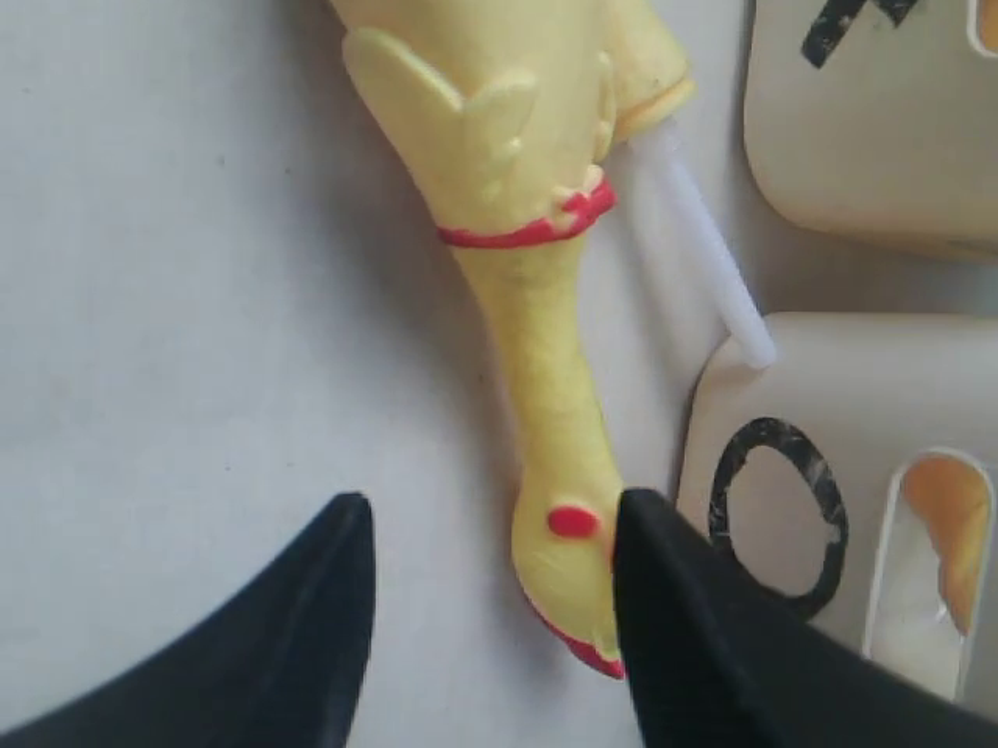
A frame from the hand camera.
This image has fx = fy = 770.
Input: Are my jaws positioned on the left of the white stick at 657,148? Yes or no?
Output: Yes.
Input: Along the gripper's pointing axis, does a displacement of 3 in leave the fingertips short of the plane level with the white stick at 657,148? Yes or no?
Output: Yes.
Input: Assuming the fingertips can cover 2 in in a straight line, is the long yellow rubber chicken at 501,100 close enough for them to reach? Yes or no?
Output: No.
